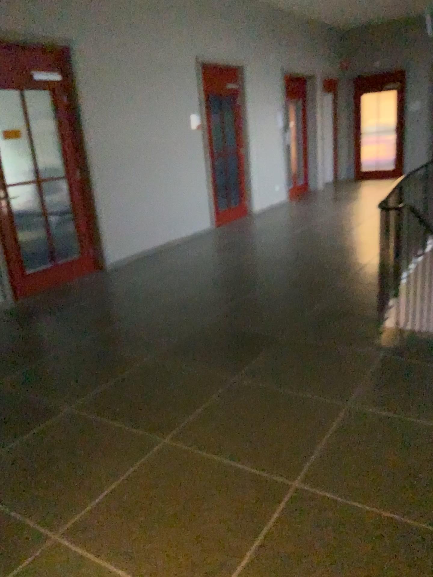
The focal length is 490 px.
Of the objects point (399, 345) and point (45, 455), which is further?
point (399, 345)

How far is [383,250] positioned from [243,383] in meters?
1.43

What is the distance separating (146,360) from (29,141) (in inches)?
113

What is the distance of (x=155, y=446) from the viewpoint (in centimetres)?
233

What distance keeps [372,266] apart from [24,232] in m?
3.51

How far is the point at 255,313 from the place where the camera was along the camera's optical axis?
3930 mm

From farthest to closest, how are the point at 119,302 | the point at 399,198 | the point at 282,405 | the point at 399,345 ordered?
1. the point at 119,302
2. the point at 399,198
3. the point at 399,345
4. the point at 282,405

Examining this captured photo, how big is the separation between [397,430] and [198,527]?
1048 mm

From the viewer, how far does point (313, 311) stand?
12.8 ft

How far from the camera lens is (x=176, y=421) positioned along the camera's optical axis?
252 cm

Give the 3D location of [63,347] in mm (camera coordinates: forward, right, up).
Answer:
(3594, -1126, -480)

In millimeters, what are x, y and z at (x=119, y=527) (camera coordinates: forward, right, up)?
(1858, -367, -937)

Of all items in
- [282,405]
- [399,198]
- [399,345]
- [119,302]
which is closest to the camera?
[282,405]

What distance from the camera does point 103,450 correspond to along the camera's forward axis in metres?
2.33

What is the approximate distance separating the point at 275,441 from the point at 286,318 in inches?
62.6

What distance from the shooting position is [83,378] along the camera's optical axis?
10.1 ft

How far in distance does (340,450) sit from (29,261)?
375 cm

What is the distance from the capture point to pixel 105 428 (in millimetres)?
2514

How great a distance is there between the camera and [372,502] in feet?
6.13

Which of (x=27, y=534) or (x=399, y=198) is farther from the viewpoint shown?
(x=399, y=198)

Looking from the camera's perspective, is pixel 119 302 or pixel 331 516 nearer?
pixel 331 516

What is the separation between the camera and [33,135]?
491 centimetres

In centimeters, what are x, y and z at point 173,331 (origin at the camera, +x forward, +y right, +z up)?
(371, -32, -38)
